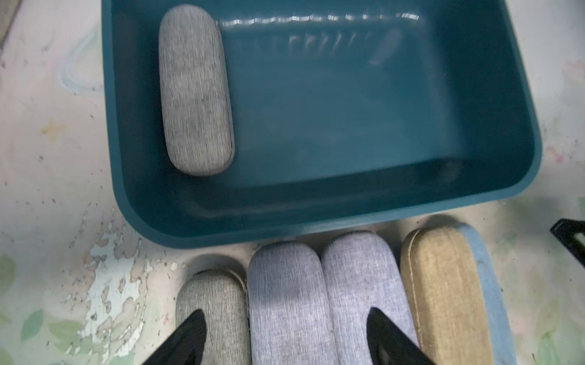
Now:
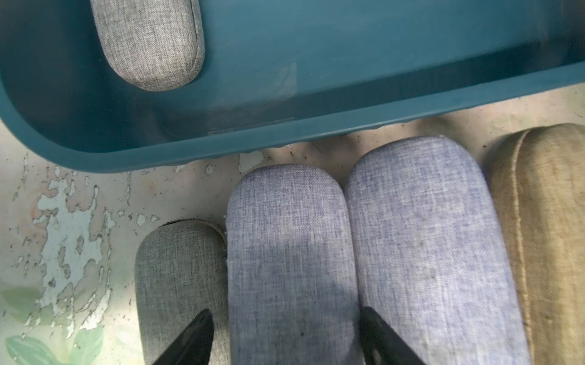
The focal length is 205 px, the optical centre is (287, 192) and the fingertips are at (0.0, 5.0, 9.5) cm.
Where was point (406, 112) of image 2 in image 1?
[359, 221]
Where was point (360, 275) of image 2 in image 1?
[335, 319]
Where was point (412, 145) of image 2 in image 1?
[359, 238]
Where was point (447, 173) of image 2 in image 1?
[377, 255]
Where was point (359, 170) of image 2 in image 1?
[330, 250]
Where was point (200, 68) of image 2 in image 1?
[231, 163]
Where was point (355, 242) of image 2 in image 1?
[330, 297]
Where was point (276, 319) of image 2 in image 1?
[282, 345]
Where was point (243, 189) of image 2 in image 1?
[257, 262]
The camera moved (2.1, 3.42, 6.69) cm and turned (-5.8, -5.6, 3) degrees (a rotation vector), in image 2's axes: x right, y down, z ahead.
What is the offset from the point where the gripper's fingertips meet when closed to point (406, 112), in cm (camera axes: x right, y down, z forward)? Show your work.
In image 1: (359, 221)
Lens distortion: small, but non-square pixels can throw off triangulation
Depth ≈ 8.3 cm
Right of the camera ≈ 4.8 cm
Down from the camera ≈ -3.0 cm
Offset = (right, down, depth) - fingertips = (4.8, -3.0, 8.3) - (0.0, 5.0, 9.5) = (4.8, -8.0, -1.2) cm
Between the fingers? no
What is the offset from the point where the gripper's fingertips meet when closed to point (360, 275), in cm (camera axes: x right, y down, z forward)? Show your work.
In image 1: (335, 319)
Lens distortion: small, but non-square pixels can throw off triangulation
Depth ≈ 9.0 cm
Right of the camera ≈ 3.2 cm
Down from the camera ≈ 3.4 cm
Offset = (right, down, depth) - fingertips = (3.2, 3.4, 9.0) - (0.0, 5.0, 9.5) = (3.2, -1.6, -0.5) cm
Between the fingers? maybe
